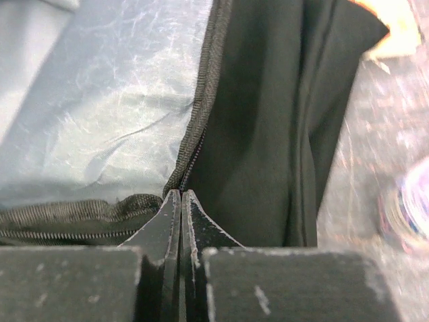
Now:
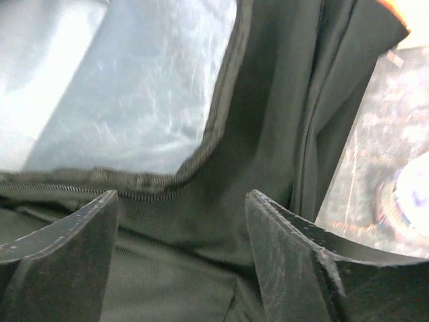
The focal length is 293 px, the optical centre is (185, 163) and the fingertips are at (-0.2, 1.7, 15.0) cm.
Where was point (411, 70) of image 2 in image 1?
[397, 76]
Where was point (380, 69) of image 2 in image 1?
[366, 75]
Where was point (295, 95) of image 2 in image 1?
[284, 94]
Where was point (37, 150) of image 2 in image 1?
out of view
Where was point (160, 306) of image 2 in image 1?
out of view
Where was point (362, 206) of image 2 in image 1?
[364, 216]
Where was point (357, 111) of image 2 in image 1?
[346, 117]
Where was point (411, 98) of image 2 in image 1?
[401, 103]
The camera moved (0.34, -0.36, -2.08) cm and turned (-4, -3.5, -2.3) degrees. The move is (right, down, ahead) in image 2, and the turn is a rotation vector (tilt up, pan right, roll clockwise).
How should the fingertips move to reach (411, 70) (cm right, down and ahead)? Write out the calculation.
Match in image 1: (397, 76)
Lens distortion: small
Without the rotation = (397, 76) rotated by (4, 3.5, 2.3) degrees = (435, 58)
Parallax in x = 435 − 411 = 24 px
Pixels from centre = 435 − 185 = 250 px
Depth = (focal length × move right − pixels from centre × move ahead) / parallax = (293 × 0.34 − 250 × (-2.08)) / 24 = (99.62 − (-520)) / 24 = 619.62 / 24 = 25.8 cm
Right of the camera ≈ 20.2 cm
Down from the camera ≈ -8.3 cm
Offset = (right, down, depth) − fingertips = (20.2, -8.3, 25.8) − (-0.2, 1.7, 15.0) = (20.4, -10.0, 10.8) cm
Would the fingertips close on that exact spot? no
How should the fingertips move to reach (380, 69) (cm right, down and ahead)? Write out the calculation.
Match in image 1: (366, 75)
Lens distortion: small
Without the rotation = (366, 75) rotated by (4, 3.5, 2.3) degrees = (401, 56)
Parallax in x = 401 − 380 = 21 px
Pixels from centre = 401 − 185 = 216 px
Depth = (focal length × move right − pixels from centre × move ahead) / parallax = (293 × 0.34 − 216 × (-2.08)) / 21 = (99.62 − (-449.28)) / 21 = 548.9 / 21 = 26.1 cm
Right of the camera ≈ 17.6 cm
Down from the camera ≈ -8.5 cm
Offset = (right, down, depth) − fingertips = (17.6, -8.5, 26.1) − (-0.2, 1.7, 15.0) = (17.8, -10.2, 11.1) cm
Would the fingertips close on that exact spot? no
